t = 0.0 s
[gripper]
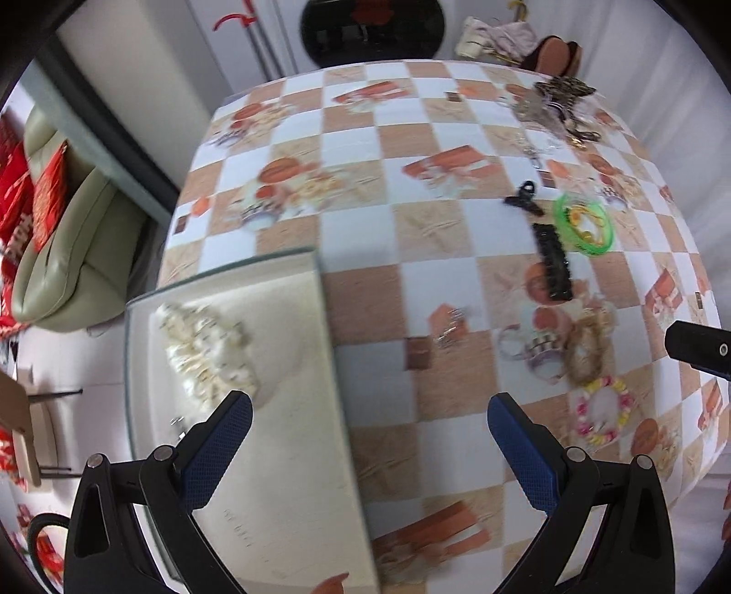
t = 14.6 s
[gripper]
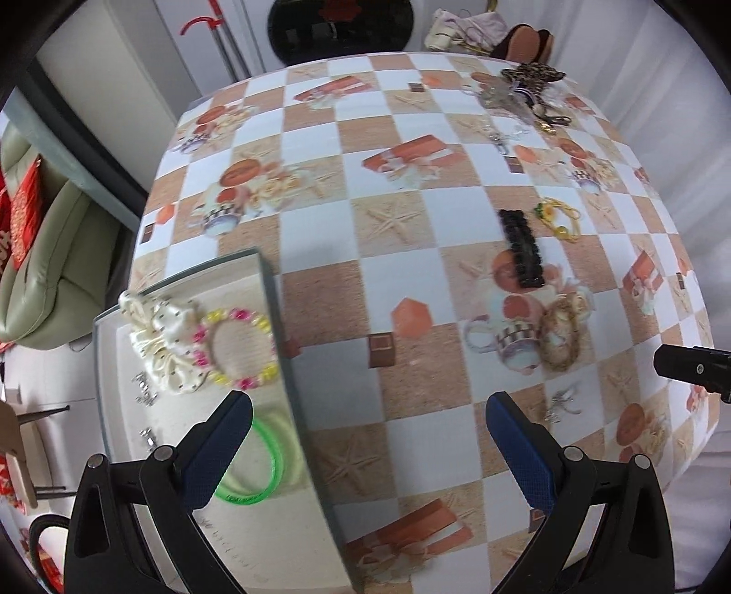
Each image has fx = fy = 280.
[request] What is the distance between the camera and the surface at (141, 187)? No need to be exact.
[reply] 27in
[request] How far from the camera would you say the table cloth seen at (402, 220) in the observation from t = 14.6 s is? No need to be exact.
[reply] 9in
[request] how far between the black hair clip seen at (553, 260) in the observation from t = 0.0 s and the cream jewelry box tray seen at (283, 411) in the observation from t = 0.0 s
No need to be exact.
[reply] 10in
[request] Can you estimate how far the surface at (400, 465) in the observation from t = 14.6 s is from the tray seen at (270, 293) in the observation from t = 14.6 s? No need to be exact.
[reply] 6in
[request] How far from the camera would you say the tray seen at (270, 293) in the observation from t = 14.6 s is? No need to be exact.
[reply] 8in
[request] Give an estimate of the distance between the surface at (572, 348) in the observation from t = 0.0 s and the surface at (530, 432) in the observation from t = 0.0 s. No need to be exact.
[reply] 7in
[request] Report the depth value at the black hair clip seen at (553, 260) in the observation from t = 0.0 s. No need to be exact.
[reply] 8in
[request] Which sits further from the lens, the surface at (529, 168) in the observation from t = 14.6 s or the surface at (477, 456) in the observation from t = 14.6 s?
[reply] the surface at (529, 168) in the observation from t = 14.6 s
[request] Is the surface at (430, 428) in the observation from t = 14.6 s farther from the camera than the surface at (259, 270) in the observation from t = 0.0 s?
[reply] no
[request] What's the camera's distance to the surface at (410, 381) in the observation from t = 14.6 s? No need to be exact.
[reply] 8in
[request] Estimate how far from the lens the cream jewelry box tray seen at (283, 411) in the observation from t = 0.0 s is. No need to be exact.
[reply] 8in
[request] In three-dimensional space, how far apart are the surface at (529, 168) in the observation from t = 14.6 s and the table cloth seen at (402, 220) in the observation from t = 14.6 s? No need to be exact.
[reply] 7in
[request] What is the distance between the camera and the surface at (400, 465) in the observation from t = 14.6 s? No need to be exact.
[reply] 7in
